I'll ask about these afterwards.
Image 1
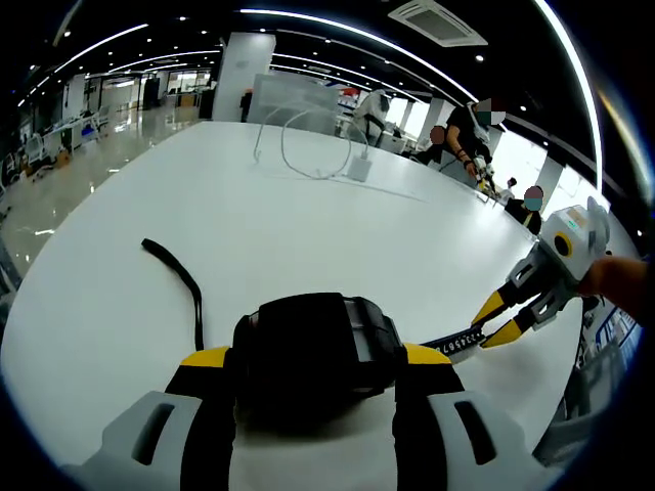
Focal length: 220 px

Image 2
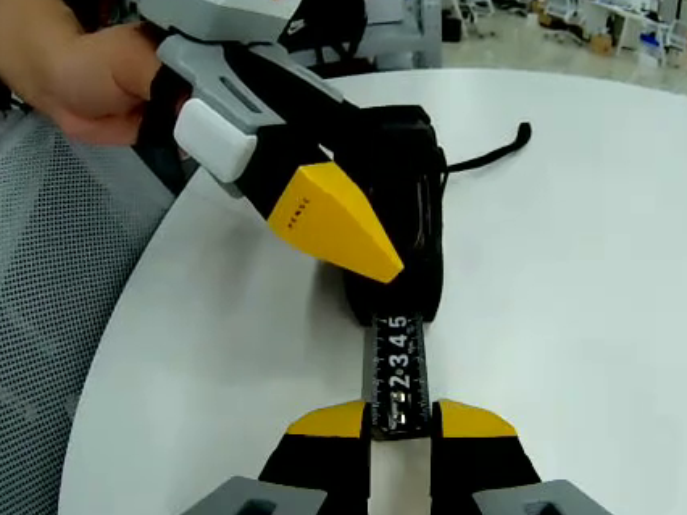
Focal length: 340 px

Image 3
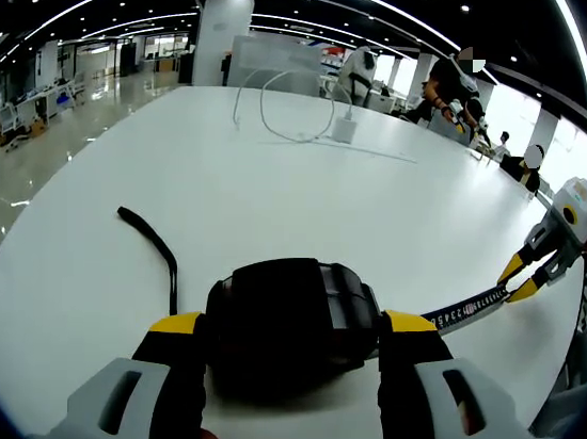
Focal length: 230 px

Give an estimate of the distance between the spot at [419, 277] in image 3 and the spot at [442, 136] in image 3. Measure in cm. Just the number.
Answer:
131.8
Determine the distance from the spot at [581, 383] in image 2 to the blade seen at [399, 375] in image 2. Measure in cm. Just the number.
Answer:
9.0
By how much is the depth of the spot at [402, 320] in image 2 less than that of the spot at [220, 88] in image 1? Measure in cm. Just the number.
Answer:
356.9
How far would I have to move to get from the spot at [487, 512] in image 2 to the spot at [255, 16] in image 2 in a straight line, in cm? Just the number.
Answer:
18.6
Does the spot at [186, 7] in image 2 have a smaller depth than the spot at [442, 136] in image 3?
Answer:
yes
